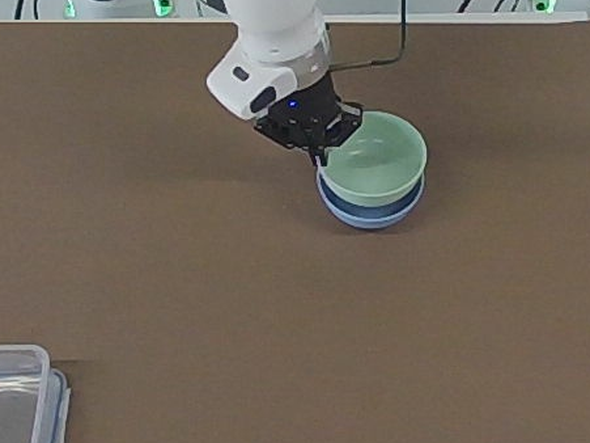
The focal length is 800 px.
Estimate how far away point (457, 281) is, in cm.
99.0
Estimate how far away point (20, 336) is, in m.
0.939
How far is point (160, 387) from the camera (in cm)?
90.3
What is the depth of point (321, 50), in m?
0.808
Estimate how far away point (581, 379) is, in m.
0.919
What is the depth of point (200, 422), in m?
0.881
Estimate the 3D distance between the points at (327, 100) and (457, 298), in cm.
29.2
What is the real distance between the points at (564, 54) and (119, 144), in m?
0.664
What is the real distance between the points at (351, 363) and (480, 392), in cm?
15.0
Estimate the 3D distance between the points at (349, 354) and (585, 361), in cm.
27.4
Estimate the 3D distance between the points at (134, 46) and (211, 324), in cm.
48.1
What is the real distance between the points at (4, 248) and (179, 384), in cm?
29.6
